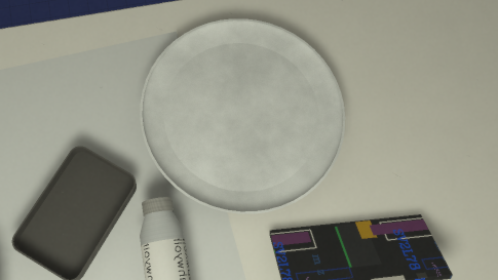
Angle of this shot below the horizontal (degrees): 72
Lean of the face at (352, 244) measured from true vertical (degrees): 59
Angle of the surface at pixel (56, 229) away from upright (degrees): 90
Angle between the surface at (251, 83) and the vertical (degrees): 90
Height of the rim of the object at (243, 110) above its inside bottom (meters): 0.012
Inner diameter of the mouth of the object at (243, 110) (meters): 0.214
